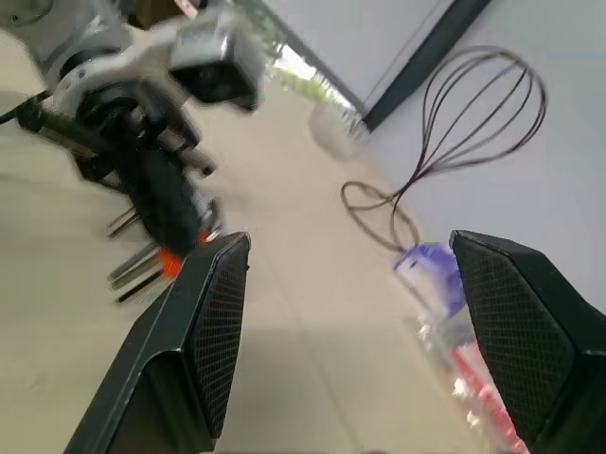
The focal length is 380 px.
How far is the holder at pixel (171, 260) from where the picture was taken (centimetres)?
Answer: I'd estimate 20.9 centimetres.
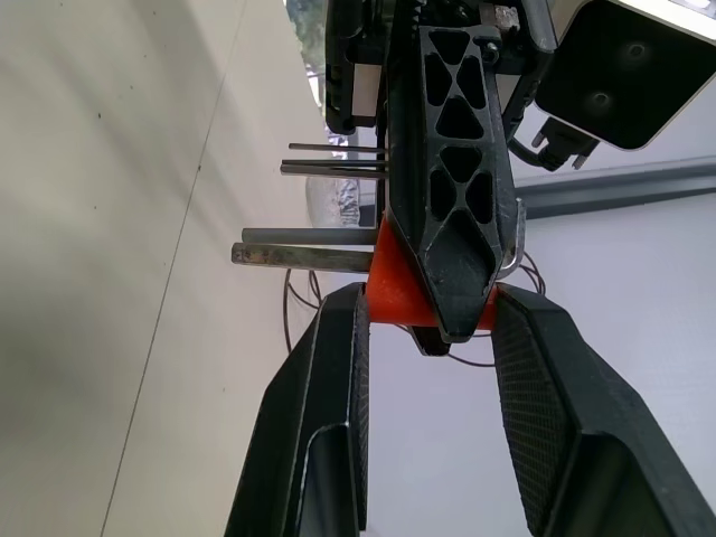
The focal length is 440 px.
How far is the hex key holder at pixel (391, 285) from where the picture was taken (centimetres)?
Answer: I'd estimate 9.1 centimetres.
